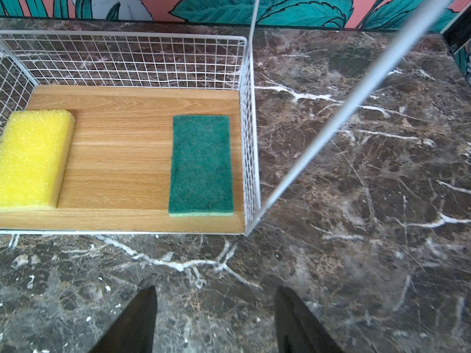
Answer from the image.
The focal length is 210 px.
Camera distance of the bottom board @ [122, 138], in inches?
The depth is 10.9 inches.
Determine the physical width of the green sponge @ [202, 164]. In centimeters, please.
About 6.8 centimeters across.
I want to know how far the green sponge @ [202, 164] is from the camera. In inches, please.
Roughly 9.5 inches from the viewpoint.
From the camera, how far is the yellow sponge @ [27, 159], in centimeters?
Around 24.0 centimeters.
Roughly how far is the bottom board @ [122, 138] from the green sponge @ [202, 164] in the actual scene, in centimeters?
About 11.6 centimeters, straight-line.
